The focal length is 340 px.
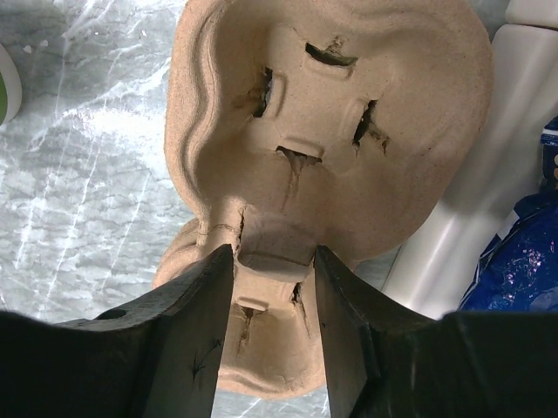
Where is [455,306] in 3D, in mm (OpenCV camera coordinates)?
(101, 59, 202)

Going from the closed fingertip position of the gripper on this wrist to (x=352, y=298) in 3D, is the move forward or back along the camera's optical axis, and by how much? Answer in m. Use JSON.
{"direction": "back", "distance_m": 0.064}

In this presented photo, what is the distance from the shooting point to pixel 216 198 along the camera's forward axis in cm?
14.2

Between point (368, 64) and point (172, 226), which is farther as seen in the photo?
point (172, 226)

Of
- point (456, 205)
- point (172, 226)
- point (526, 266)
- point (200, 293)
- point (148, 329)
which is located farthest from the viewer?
point (172, 226)

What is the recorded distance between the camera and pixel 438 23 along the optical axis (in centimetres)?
10.0

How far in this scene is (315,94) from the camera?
0.492ft

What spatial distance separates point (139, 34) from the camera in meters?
0.17

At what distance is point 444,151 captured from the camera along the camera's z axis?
120mm

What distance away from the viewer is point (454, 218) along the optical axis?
0.18 meters

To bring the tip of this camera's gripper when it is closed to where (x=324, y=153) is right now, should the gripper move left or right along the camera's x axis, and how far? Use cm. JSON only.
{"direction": "right", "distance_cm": 2.4}

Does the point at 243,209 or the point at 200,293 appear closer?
the point at 200,293

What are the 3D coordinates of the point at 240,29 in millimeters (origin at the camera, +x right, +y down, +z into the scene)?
(-16, -62, 118)

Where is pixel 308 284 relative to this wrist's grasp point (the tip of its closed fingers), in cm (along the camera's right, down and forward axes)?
(1.8, 2.6, 4.8)

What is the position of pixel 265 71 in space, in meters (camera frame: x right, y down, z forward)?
(-0.009, -0.058, 0.147)

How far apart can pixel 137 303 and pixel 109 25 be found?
6.12 inches

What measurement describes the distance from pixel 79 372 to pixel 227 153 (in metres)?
0.11

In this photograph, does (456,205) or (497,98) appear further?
(456,205)

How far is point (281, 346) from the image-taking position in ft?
0.69

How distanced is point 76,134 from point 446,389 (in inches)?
9.03

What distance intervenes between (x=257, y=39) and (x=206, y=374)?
0.12m

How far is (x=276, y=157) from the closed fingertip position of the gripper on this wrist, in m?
0.04

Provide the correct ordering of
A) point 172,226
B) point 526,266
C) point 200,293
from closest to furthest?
point 200,293
point 526,266
point 172,226

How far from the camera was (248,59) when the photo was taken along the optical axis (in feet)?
0.44

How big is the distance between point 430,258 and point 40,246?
269 mm

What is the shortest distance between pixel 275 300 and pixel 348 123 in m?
0.12

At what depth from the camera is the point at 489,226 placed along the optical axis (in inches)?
6.68
